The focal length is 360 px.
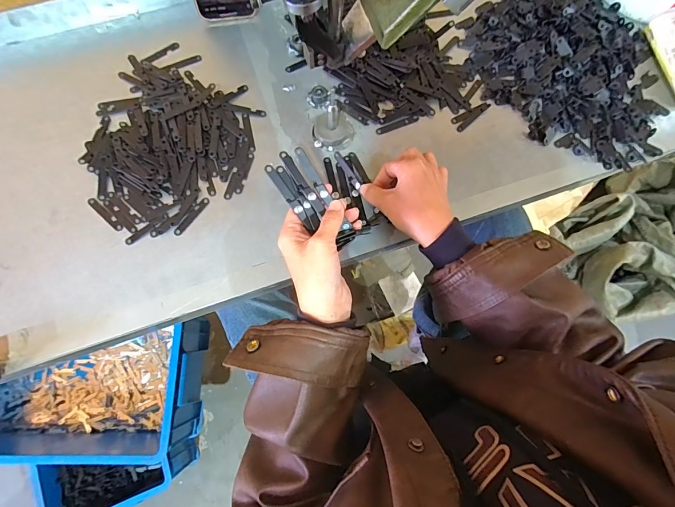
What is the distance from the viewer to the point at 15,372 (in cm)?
35.9

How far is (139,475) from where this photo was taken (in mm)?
917

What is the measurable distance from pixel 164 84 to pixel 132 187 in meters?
0.14

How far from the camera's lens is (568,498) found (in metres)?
0.18

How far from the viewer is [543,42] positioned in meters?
0.46

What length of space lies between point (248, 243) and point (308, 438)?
0.20 m

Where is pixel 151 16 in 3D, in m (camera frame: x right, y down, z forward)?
(-0.243, -0.309, 0.472)

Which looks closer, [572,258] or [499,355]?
[499,355]

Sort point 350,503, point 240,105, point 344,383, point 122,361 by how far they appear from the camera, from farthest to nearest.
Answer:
1. point 122,361
2. point 240,105
3. point 344,383
4. point 350,503

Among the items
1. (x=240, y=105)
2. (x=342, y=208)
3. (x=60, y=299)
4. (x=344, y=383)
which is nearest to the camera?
(x=344, y=383)

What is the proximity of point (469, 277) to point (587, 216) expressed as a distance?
1.13 m

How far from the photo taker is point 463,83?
1.484 feet

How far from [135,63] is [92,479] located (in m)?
0.99

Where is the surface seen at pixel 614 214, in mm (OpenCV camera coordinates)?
(867, -123, 1134)

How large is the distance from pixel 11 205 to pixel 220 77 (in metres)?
0.28

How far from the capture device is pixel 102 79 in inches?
17.46

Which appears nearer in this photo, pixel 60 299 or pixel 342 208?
pixel 342 208

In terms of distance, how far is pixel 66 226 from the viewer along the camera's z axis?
0.40m

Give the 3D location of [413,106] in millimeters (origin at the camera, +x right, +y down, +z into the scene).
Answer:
(92, -177, 437)

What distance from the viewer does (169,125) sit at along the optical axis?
1.376 ft

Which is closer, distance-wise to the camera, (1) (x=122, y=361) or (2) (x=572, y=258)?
(1) (x=122, y=361)

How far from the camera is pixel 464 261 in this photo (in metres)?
0.31

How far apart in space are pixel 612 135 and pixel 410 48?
0.27 meters
